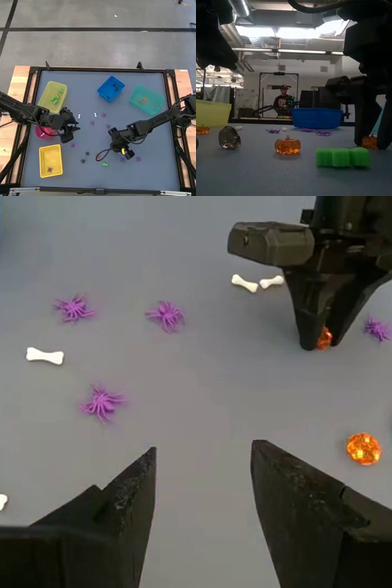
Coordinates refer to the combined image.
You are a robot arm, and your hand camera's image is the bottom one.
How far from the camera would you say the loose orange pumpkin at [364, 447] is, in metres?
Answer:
~0.258 m
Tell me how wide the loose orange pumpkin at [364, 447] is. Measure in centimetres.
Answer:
~2.5 cm
